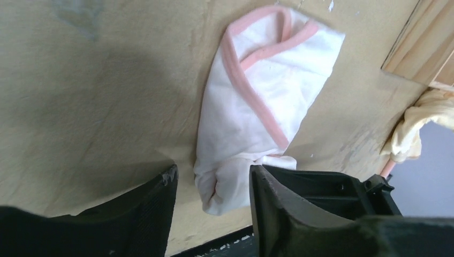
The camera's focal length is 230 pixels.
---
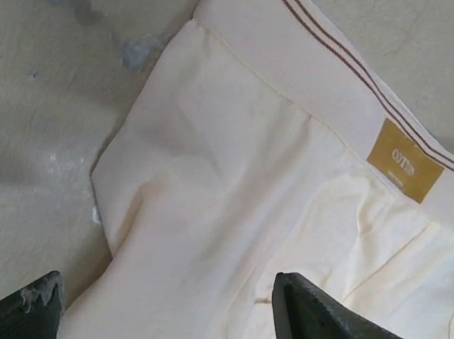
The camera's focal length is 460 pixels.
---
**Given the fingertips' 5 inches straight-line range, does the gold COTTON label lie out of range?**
yes

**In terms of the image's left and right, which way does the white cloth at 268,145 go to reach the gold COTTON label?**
right

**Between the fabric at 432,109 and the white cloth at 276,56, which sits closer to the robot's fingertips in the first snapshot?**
the white cloth

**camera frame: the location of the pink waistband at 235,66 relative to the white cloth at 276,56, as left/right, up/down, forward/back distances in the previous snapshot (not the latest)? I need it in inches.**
left 1 inch; down 0 inches; back 1 inch

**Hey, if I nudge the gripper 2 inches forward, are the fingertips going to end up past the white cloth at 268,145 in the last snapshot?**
no

